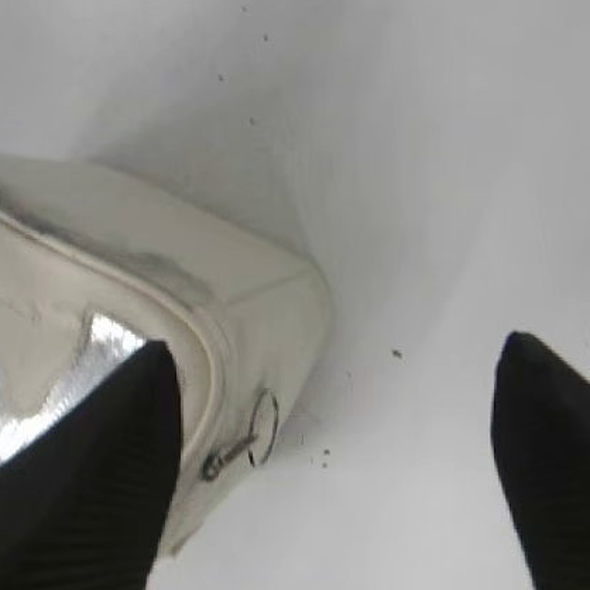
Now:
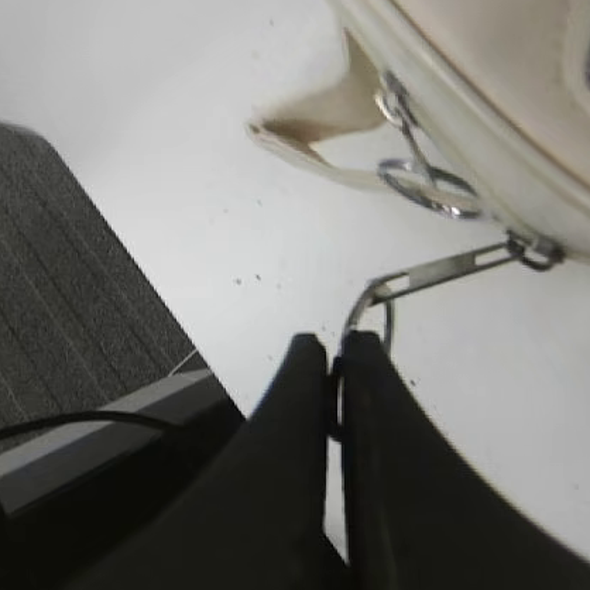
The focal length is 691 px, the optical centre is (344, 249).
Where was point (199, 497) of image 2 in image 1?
on the gripper
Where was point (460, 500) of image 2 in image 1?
on the gripper
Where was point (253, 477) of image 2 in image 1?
on the gripper
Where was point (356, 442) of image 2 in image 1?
on the gripper
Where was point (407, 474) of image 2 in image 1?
on the gripper
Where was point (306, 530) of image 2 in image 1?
on the gripper
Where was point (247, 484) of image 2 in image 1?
on the gripper
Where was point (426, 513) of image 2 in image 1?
on the gripper
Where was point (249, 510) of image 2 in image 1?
on the gripper
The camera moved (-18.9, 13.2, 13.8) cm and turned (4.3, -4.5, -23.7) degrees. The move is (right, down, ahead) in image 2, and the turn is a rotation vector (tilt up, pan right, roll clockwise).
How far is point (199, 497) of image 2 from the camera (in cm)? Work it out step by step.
Match in image 1: it moves with the camera, so can't triangulate
Estimated depth ≈ 7.4 cm
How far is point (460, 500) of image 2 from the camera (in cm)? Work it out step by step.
Match in image 1: it moves with the camera, so can't triangulate
Estimated depth ≈ 7.3 cm
